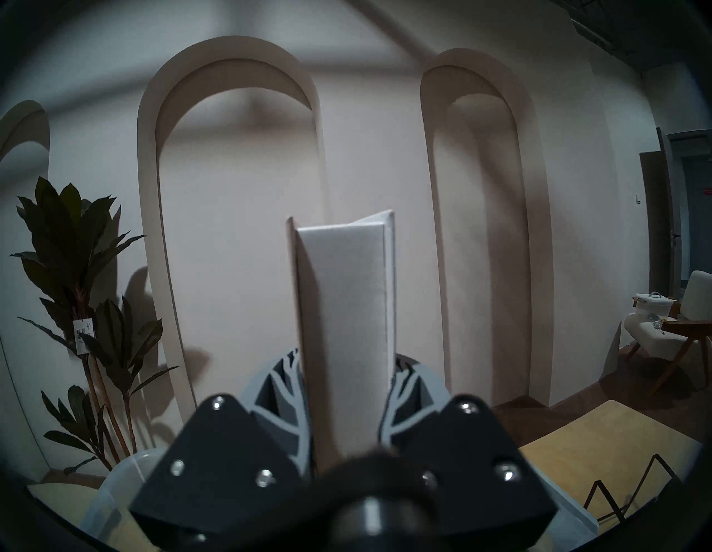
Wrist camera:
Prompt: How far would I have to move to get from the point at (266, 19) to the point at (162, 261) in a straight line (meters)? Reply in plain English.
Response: Estimated: 1.22 m.

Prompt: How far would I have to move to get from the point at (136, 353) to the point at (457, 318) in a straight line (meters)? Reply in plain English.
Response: Estimated: 1.61 m.

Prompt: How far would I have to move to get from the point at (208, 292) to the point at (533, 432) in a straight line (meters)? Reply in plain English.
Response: Estimated: 1.98 m.

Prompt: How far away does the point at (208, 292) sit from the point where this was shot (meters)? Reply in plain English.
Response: Approximately 1.27 m.

